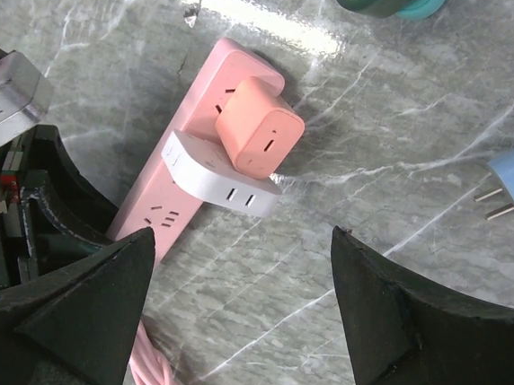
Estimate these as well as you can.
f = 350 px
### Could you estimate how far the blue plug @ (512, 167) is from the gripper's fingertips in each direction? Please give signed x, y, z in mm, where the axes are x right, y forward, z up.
(142, 34, 32)

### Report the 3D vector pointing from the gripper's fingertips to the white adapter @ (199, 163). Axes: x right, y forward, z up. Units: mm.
(-22, 29, 33)

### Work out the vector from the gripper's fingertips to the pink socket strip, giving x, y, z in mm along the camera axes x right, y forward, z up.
(-61, 95, 11)

